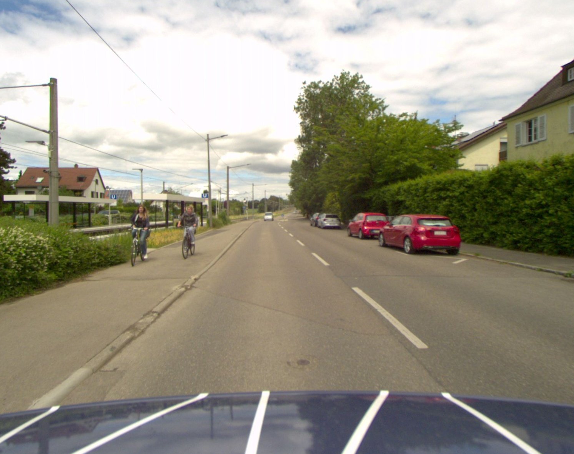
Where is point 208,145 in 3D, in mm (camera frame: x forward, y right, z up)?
(31739, -7383, 7488)

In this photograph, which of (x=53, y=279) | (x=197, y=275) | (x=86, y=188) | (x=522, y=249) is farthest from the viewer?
(x=86, y=188)

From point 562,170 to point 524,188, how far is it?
1.61 m

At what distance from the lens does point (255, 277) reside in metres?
9.02

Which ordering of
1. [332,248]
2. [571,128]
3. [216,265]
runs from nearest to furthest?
[216,265] < [332,248] < [571,128]

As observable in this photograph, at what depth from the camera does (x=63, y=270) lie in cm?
789

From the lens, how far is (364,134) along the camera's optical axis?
86.7 feet

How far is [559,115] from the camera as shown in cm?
2021

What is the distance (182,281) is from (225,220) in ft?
115

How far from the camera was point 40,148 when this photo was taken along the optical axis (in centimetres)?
1192

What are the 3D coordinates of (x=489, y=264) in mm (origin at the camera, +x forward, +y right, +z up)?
(11263, 6180, -1129)

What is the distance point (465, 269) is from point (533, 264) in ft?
7.55

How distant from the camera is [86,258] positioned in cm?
884

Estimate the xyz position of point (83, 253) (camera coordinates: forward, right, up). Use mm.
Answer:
(8609, -5204, -669)

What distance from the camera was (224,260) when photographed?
12289mm

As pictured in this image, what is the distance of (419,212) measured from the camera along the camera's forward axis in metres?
20.7

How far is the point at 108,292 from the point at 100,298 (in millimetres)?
593

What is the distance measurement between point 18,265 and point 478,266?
1191 centimetres

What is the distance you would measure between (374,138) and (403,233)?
50.8ft

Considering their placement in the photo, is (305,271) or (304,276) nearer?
(304,276)

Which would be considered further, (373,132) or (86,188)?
(86,188)

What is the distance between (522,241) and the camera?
507 inches
